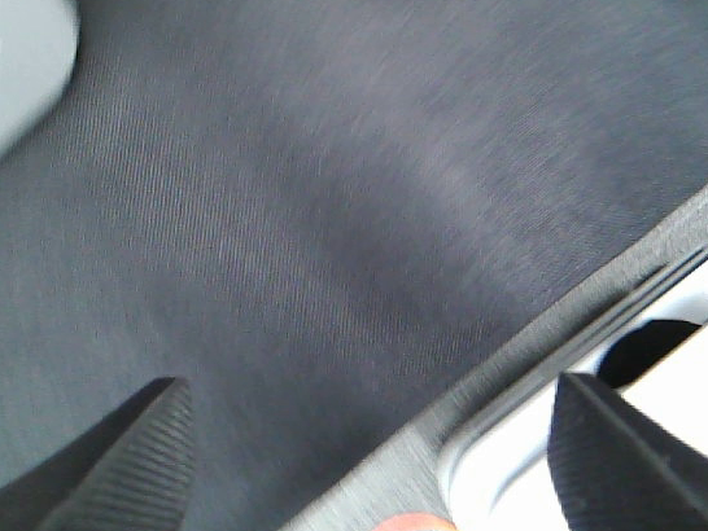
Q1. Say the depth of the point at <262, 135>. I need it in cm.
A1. 31.3

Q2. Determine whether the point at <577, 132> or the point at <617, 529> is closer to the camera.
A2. point at <617, 529>

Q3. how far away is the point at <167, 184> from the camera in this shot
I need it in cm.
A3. 31.1

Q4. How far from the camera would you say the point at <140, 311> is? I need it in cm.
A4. 30.5

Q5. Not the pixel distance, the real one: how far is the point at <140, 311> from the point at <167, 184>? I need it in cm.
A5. 6.2

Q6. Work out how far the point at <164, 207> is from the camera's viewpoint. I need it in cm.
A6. 31.0

